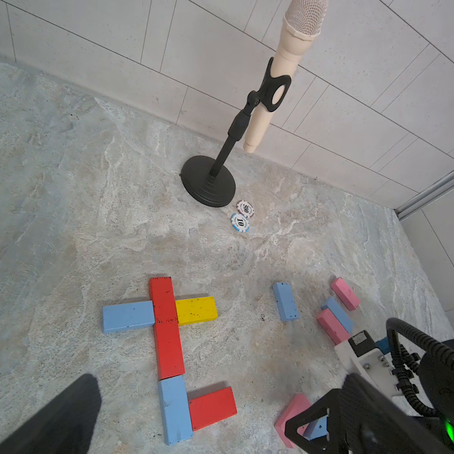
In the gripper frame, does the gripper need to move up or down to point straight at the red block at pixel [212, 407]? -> Down.
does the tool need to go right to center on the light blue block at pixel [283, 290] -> Yes.
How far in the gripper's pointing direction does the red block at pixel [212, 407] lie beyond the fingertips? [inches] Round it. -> 5 inches.
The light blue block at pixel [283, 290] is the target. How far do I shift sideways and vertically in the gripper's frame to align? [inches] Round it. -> Right 4 inches, down 7 inches.
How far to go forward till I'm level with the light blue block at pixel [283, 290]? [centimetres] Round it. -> 29 centimetres.
